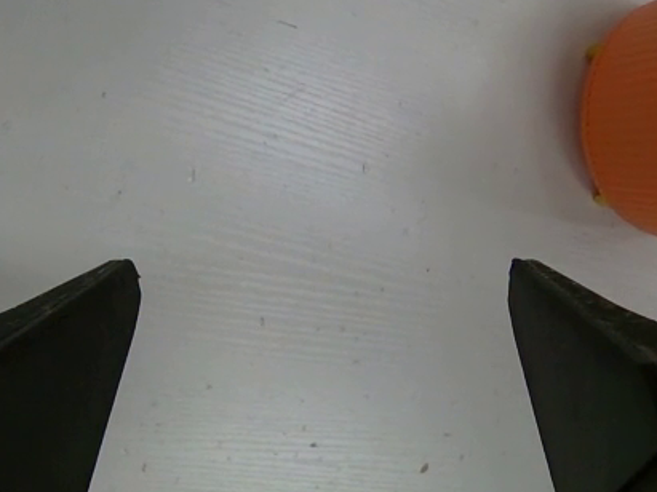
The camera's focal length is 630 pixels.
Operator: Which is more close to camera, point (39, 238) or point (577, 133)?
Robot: Point (39, 238).
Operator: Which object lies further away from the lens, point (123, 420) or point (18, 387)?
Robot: Point (123, 420).
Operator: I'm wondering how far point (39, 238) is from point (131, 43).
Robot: 9.6 cm.
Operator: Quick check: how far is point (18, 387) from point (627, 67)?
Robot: 32.1 cm.
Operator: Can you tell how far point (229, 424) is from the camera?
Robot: 31.5 cm.
